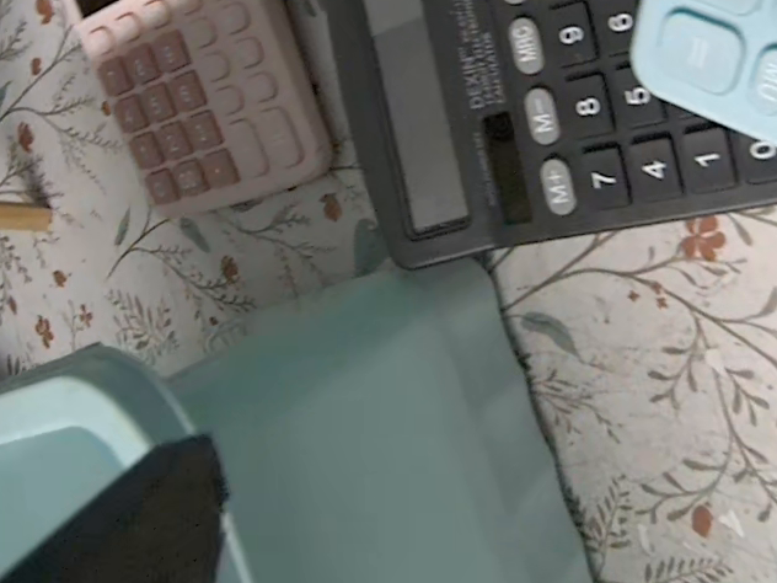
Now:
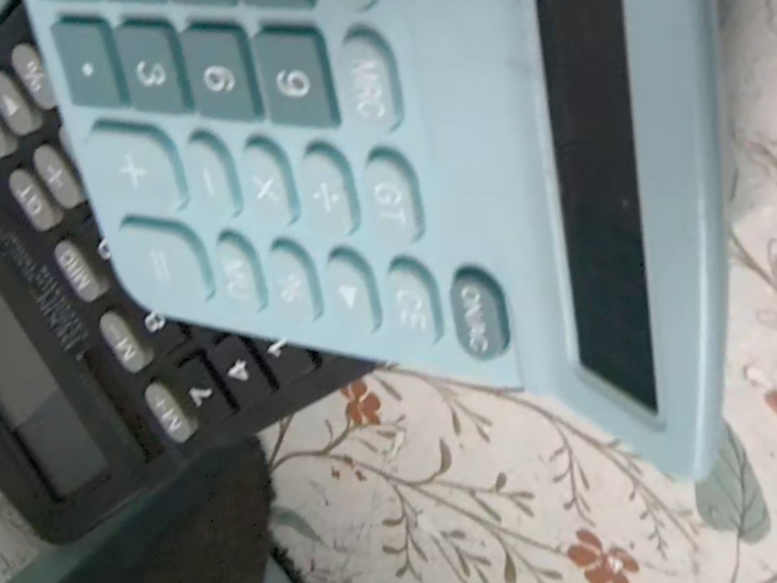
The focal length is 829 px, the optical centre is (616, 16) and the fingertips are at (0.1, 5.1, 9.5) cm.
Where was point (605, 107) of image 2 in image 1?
out of view
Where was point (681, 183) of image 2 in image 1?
out of view
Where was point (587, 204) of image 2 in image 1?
out of view
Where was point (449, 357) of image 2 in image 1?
out of view
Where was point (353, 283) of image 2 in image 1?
out of view
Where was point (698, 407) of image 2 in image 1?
out of view
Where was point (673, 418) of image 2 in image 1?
out of view
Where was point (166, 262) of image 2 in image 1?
[706, 52]
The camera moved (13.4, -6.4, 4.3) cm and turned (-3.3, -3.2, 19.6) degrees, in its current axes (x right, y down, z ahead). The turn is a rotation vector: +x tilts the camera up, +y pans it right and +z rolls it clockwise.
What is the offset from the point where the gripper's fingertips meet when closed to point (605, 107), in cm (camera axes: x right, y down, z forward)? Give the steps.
Match in image 1: out of view, so can't triangulate
Estimated depth ≈ 12.7 cm
Right of the camera = (x − centre x) × depth ÷ focal length = (605 − 616) × 12.7 ÷ 829 = -0.2 cm
Down from the camera = (y − centre y) × depth ÷ focal length = (107 − 16) × 12.7 ÷ 829 = 1.4 cm
From the fingertips = (right, down, depth) − fingertips = (-0.2, 1.4, 12.7) − (0.1, 5.1, 9.5) = (-0.3, -3.7, 3.2) cm
Is that point where the fingertips would close? no
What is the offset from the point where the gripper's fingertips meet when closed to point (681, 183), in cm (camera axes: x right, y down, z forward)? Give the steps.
Match in image 1: out of view, so can't triangulate
Estimated depth ≈ 11.7 cm
Right of the camera ≈ 0.9 cm
Down from the camera ≈ 2.2 cm
From the fingertips = (right, down, depth) − fingertips = (0.9, 2.2, 11.7) − (0.1, 5.1, 9.5) = (0.8, -2.9, 2.2) cm
Is that point where the fingertips would close? no
